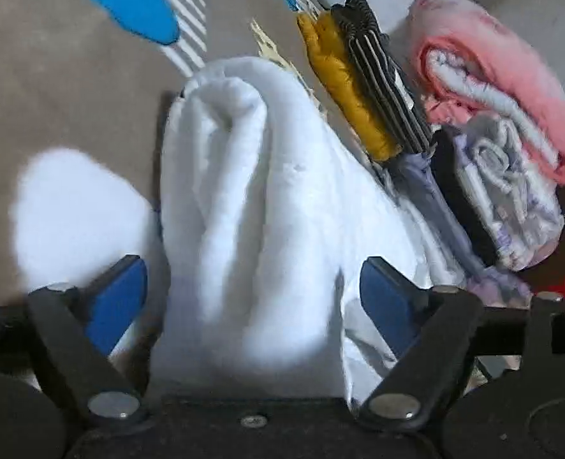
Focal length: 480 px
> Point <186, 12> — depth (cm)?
Looking through the camera, point <186, 12> is about 29.5 centimetres away.
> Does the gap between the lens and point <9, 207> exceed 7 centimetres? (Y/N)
Y
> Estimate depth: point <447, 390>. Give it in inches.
Point <447, 390> has a depth from the camera of 2.8 inches.
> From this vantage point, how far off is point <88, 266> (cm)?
From the viewpoint of this photo, point <88, 266> is 14.1 centimetres away.
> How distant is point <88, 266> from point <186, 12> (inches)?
The segment joining point <186, 12> and point <88, 266> has a length of 8.7 inches.
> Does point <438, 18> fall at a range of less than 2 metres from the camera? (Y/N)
Y
